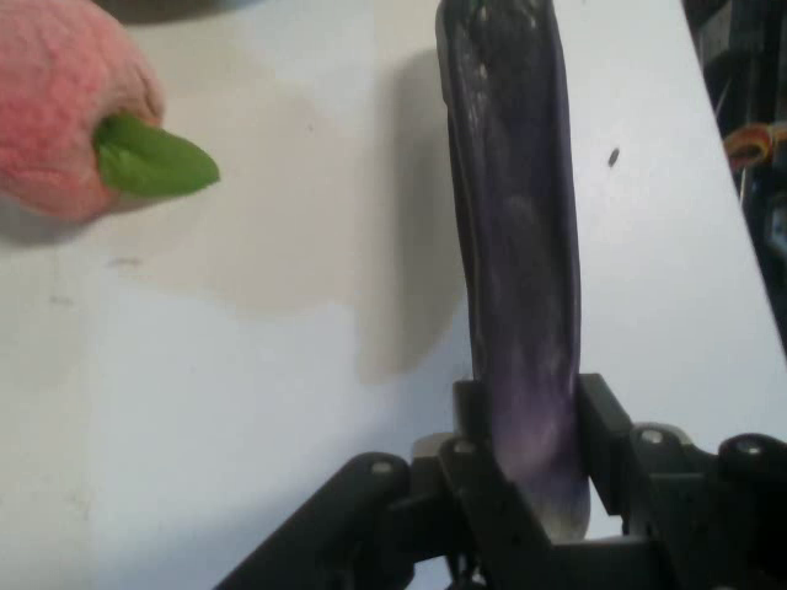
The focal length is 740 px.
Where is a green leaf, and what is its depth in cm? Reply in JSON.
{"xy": [143, 160], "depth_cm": 24.9}
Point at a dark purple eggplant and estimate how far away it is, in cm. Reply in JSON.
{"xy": [498, 46], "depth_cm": 18.3}
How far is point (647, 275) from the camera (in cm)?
29.3
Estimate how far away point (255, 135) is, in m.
0.28
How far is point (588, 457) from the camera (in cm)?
16.7
